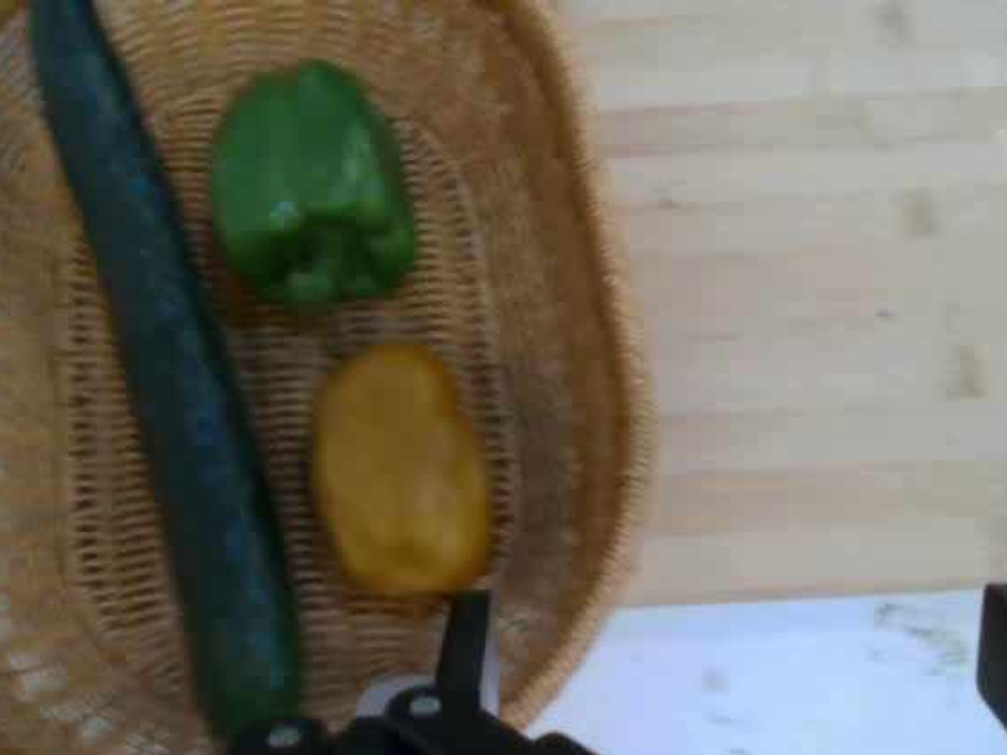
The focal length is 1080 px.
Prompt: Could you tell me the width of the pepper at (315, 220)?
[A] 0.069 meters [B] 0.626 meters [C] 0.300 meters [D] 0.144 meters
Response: [A]

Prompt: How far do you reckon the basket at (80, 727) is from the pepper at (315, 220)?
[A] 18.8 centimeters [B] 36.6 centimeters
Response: [A]

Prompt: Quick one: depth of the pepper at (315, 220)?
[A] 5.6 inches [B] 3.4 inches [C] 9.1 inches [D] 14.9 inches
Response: [D]

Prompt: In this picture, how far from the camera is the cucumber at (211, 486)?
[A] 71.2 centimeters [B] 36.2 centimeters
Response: [B]

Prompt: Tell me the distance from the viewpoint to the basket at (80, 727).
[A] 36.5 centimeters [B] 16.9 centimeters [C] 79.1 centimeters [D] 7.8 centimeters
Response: [A]

